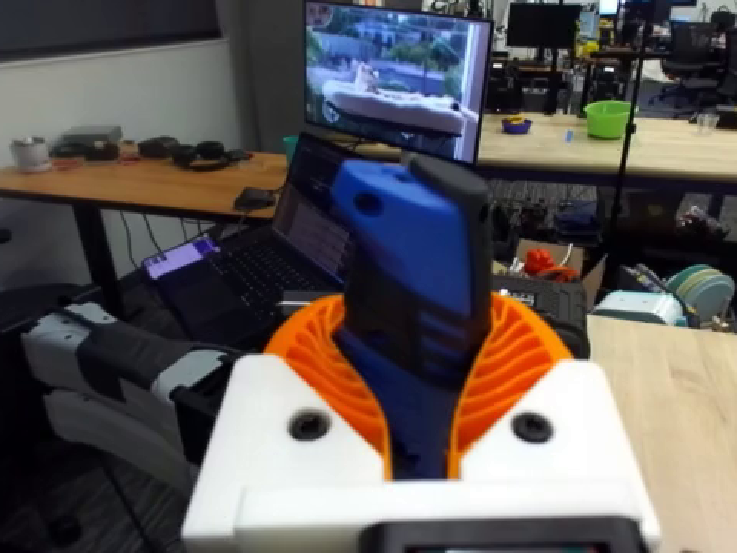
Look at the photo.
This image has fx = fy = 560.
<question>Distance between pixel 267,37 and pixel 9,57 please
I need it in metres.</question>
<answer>Around 1.301 metres.</answer>
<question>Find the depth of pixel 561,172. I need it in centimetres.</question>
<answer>Around 207.9 centimetres.</answer>
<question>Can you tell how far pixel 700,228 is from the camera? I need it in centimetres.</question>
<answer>Around 233.9 centimetres.</answer>
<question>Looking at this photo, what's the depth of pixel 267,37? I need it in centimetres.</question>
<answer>Around 307.9 centimetres.</answer>
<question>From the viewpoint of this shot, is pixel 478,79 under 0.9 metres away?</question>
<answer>No.</answer>
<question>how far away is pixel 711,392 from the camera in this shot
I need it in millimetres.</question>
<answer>Around 695 millimetres.</answer>
